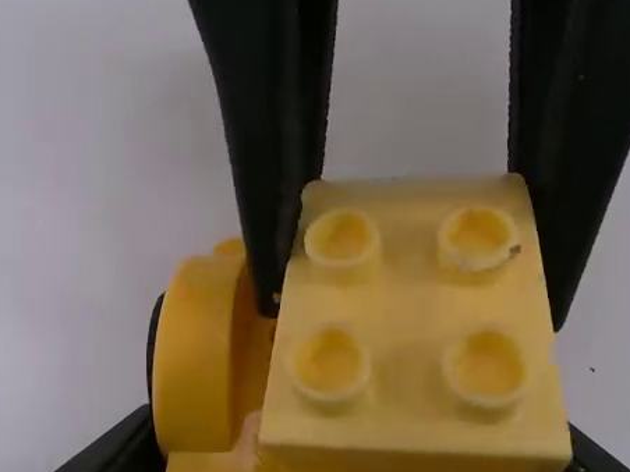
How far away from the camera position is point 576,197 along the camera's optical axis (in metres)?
0.069

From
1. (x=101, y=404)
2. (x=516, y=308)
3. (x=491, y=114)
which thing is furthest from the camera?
(x=491, y=114)

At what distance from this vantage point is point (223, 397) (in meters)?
0.076

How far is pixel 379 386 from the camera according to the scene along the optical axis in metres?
0.062

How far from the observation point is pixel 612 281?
12.1 centimetres

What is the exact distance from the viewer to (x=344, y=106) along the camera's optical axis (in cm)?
15.7

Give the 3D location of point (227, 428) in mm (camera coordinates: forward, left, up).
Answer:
(76, 12, -27)

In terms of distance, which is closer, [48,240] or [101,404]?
[101,404]

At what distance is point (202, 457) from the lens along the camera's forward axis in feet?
0.251

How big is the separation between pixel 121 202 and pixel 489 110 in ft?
0.343

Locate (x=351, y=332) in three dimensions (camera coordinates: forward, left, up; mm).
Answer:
(63, -4, -11)

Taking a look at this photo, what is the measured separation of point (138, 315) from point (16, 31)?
0.392ft

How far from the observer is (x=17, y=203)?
0.135 meters

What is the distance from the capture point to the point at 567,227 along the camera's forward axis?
7.2 centimetres

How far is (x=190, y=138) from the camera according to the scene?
149mm

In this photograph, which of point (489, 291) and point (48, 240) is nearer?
point (489, 291)

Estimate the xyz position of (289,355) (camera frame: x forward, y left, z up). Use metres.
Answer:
(0.063, 0.003, -0.014)

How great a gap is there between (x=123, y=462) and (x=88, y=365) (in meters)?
0.040

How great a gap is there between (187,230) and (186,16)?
9.2 centimetres

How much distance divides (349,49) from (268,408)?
13.8 centimetres

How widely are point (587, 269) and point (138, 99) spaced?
5.04 inches

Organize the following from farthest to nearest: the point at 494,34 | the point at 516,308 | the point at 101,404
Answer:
1. the point at 494,34
2. the point at 101,404
3. the point at 516,308

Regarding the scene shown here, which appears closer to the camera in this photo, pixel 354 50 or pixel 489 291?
pixel 489 291
